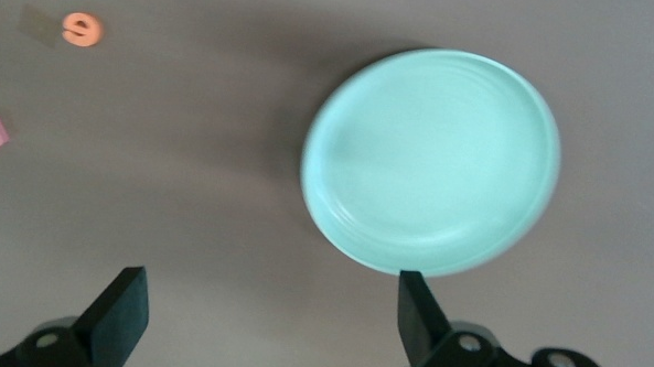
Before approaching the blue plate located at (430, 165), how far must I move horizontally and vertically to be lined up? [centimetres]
right 11.7, up 0.3

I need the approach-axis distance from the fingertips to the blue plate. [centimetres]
19.2

